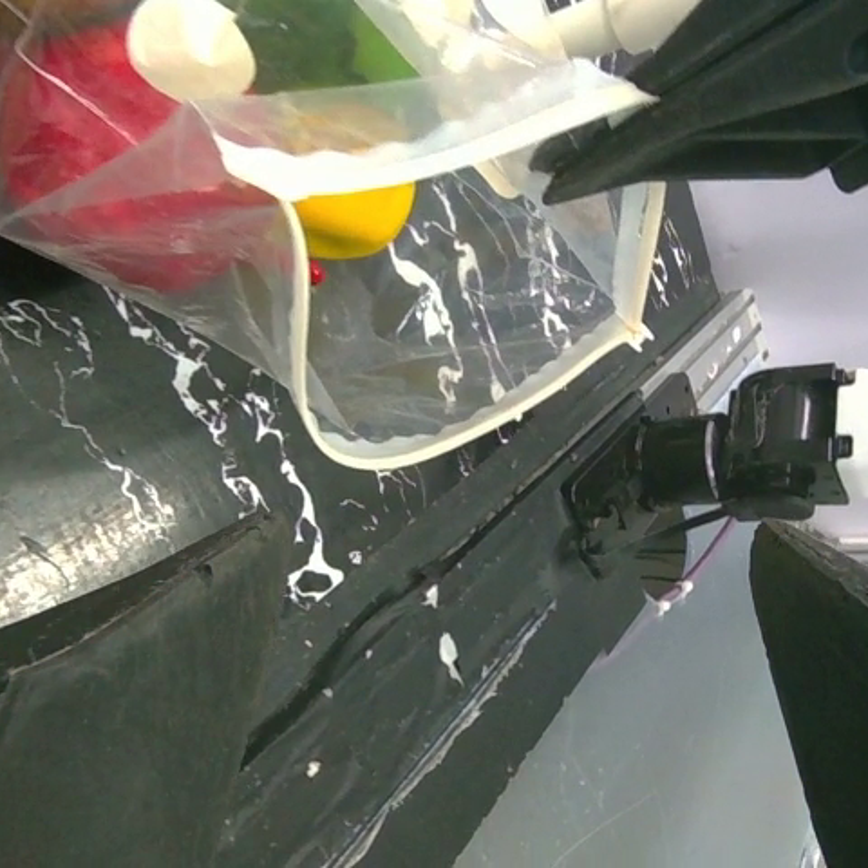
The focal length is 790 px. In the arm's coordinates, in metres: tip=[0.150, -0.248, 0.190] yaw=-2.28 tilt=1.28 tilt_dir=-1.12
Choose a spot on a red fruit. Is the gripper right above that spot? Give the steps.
Red fruit: pixel (129, 207)
Spot straight below the gripper: (74, 556)
Gap right in the image: about -0.036 m (measured in the arm's xy plane; from this camera angle, the point appears right of the landing spot)
Gap up in the image: about 0.080 m
Image right, in the arm's axes = (cos(yaw), sin(yaw)) = (cos(-2.28), sin(-2.28)) = (-0.651, -0.759)
Image up, in the arm's axes = (-sin(yaw), cos(yaw)) = (0.759, -0.651)
Move = gap right * image right + gap up * image up = -0.036 * (-0.651, -0.759) + 0.080 * (0.759, -0.651) = (0.084, -0.025) m
New position = tip + move = (0.150, -0.248) + (0.084, -0.025) = (0.234, -0.273) m
Distance to move = sqrt(0.084^2 + (-0.025)^2) = 0.088 m
Lined up (within 0.02 m)? 0.088 >= 0.02, so no
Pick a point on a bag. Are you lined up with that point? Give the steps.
Bag: pixel (252, 154)
Spot straight below the gripper: (74, 556)
Gap right in the image: about -0.048 m (measured in the arm's xy plane; from this camera angle, the point appears right of the landing spot)
Gap up in the image: about 0.064 m
Image right, in the arm's axes = (cos(yaw), sin(yaw)) = (cos(-2.28), sin(-2.28)) = (-0.651, -0.759)
Image up, in the arm's axes = (-sin(yaw), cos(yaw)) = (0.759, -0.651)
Move = gap right * image right + gap up * image up = -0.048 * (-0.651, -0.759) + 0.064 * (0.759, -0.651) = (0.080, -0.005) m
New position = tip + move = (0.150, -0.248) + (0.080, -0.005) = (0.230, -0.253) m
Distance to move = sqrt(0.080^2 + (-0.005)^2) = 0.080 m
Lined up (within 0.02 m)? 0.080 >= 0.02, so no
